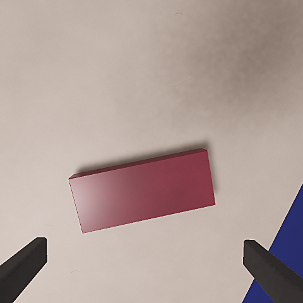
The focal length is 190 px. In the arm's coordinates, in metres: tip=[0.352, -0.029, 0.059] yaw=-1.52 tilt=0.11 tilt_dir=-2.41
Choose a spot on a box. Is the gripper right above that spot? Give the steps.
Box: at (143, 190)
Where the gripper would land: (137, 180)
Error right in the picture ≈ 0.005 m
Error up in the picture ≈ -0.011 m
Picture right, in the arm's axes = (cos(yaw), sin(yaw)) = (cos(-1.52), sin(-1.52)) = (0.051, -0.999)
Picture up, in the arm's axes = (-sin(yaw), cos(yaw)) = (0.999, 0.051)
Move = error right · picture right + error up · picture up = 0.005 · (0.051, -0.999) + (-0.011) · (0.999, 0.051) = (-0.011, -0.006) m
New position = tip + move = (0.352, -0.029) + (-0.011, -0.006) = (0.341, -0.035) m
Length of the move = √((-0.011)² + (-0.006)²) = 0.013 m
Lined up (within 0.02 m)? 0.013 < 0.02, so yes
